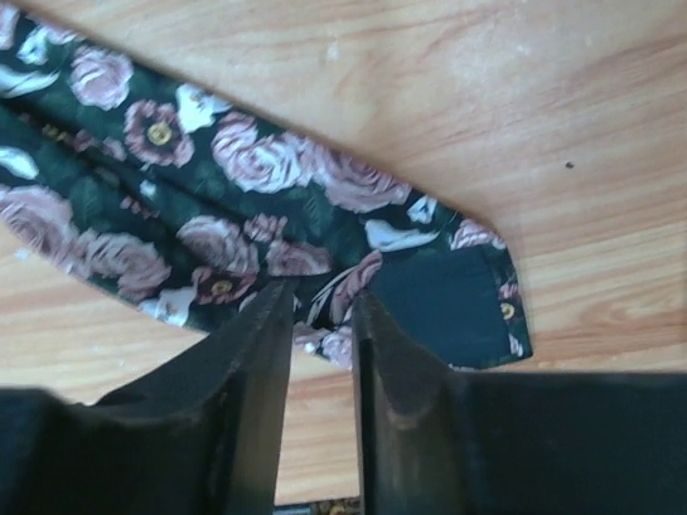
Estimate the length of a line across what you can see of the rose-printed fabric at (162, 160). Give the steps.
Physical span ≈ 7.8 cm
Endpoints: (104, 288), (197, 86)
Apparent span = sqrt((197 - 104)^2 + (288 - 86)^2) = 222 px
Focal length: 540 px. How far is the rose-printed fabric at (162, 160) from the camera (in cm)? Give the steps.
Depth = focal length * physical span / apparent span = 540 * 7.8 / 222 = 19.0 cm
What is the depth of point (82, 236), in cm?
18.2
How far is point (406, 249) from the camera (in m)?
0.18
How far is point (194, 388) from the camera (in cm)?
7.7
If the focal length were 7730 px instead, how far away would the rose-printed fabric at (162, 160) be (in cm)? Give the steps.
Depth = focal length * physical span / apparent span = 7730 * 7.8 / 222 = 271.6 cm
